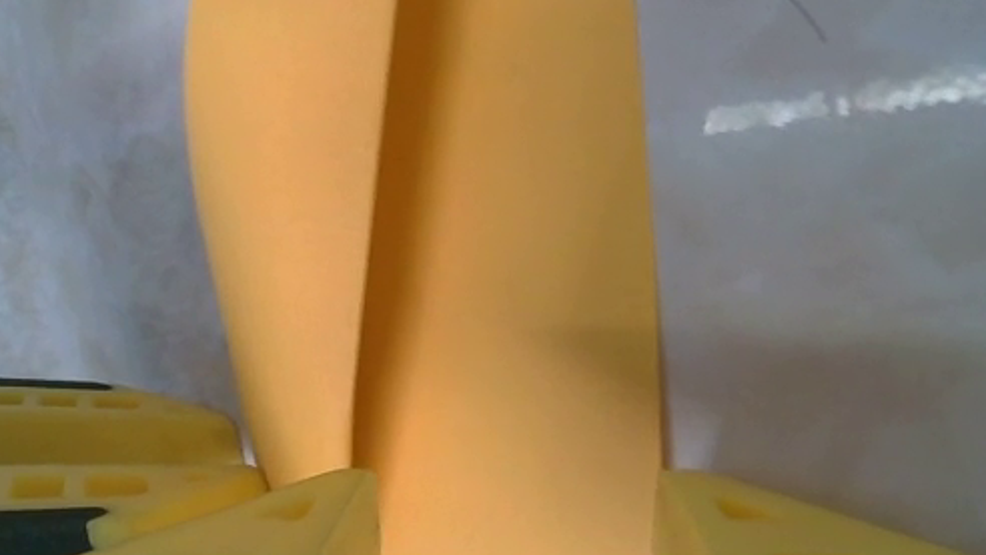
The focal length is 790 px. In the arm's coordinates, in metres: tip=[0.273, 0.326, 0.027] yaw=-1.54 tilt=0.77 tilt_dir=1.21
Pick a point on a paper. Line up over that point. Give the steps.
Paper: pixel (504, 323)
Going straight down, the gripper lands at: (600, 456)
Error right in the picture: about -0.016 m
Error up in the picture: about 0.015 m
Picture right, in the arm's axes = (cos(yaw), sin(yaw)) = (cos(-1.54), sin(-1.54)) = (0.031, -1.000)
Picture up, in the arm's axes = (-sin(yaw), cos(yaw)) = (1.000, 0.031)
Move = error right * picture right + error up * picture up = -0.016 * (0.031, -1.000) + 0.015 * (1.000, 0.031) = (0.015, 0.016) m
Target = tip + move = (0.273, 0.326) + (0.015, 0.016) = (0.288, 0.342) m
Length of the move = sqrt(0.015^2 + 0.016^2) = 0.022 m
Already lined up (within 0.02 m)? 0.022 >= 0.02, so no
